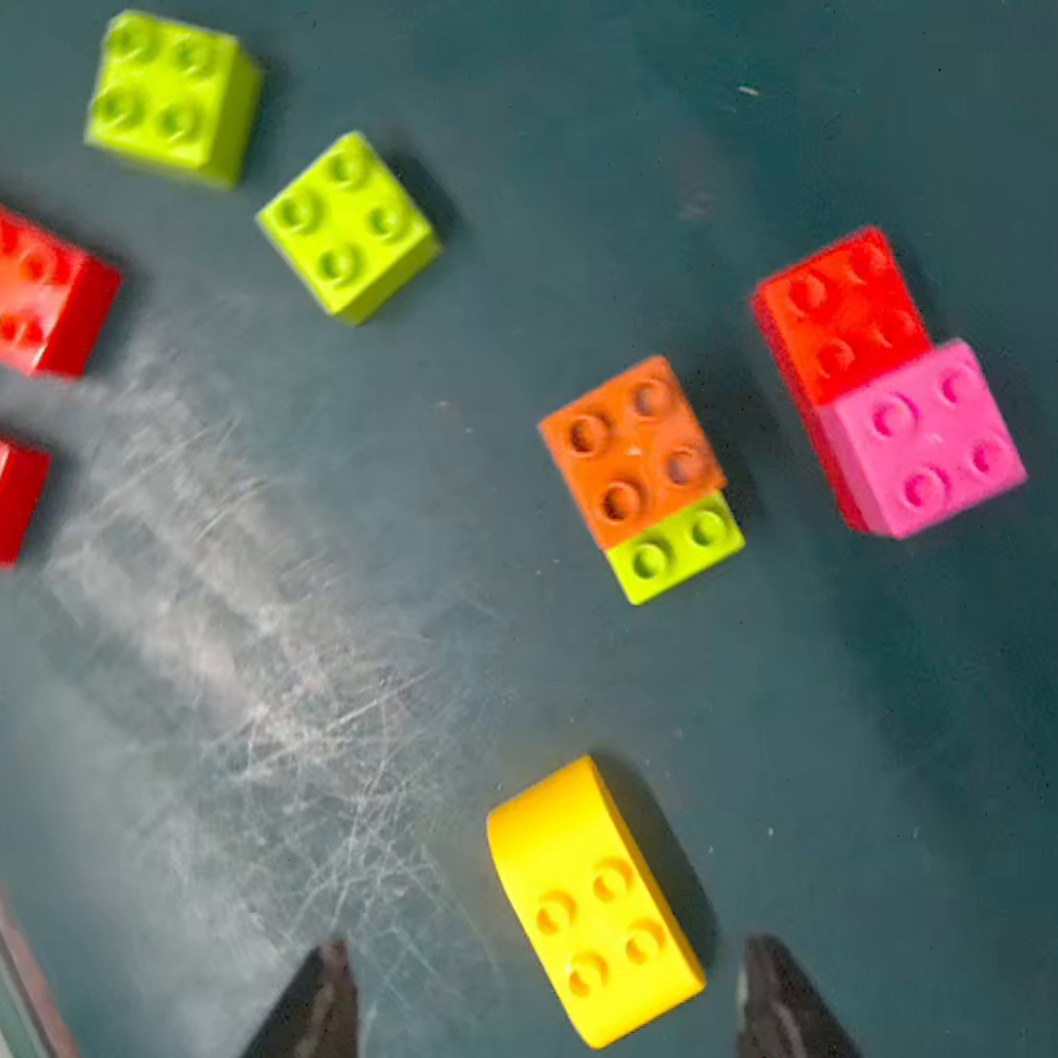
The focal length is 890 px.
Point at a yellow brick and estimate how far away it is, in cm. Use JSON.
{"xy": [577, 883], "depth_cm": 22.6}
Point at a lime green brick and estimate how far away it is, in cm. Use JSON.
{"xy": [173, 107], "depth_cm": 23.1}
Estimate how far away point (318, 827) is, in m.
0.25
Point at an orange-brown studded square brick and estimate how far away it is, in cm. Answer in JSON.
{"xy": [629, 449], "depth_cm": 21.6}
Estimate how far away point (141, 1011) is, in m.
0.25
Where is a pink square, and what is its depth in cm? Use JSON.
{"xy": [920, 437], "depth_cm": 20.2}
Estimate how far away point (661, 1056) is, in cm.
24.3
